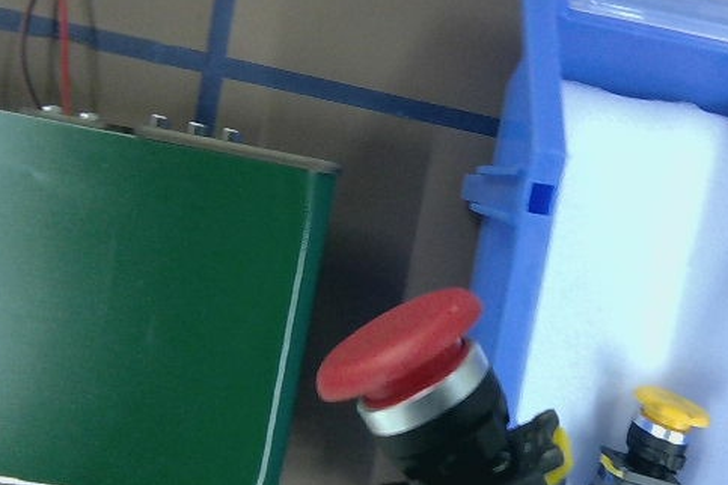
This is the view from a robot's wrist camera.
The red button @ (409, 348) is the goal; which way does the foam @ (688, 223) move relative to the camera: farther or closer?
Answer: closer
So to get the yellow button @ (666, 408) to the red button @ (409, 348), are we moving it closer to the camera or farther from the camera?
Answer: closer
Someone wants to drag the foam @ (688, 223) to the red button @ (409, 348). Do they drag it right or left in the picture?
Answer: left
